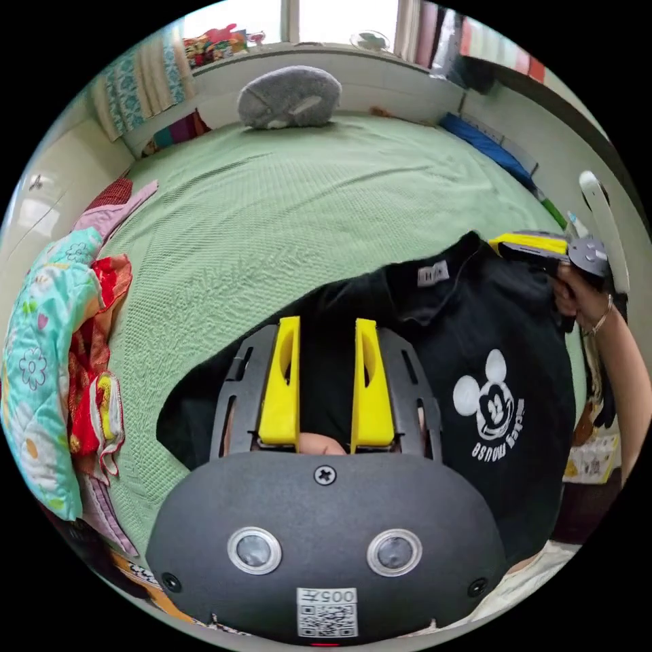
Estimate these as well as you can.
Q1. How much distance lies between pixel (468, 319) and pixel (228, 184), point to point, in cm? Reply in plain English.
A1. As the crow flies, pixel (468, 319) to pixel (228, 184) is 61.5 centimetres.

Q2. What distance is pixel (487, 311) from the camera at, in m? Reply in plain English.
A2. Pixel (487, 311) has a depth from the camera of 0.261 metres.

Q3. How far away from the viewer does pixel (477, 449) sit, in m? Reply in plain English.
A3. Looking through the camera, pixel (477, 449) is about 0.197 metres away.

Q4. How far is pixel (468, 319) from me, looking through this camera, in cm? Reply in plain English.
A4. Pixel (468, 319) sits 25.6 centimetres from the camera.

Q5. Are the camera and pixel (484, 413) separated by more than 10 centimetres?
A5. yep

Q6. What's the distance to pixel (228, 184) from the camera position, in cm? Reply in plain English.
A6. In this image, the depth of pixel (228, 184) is roughly 36.9 centimetres.

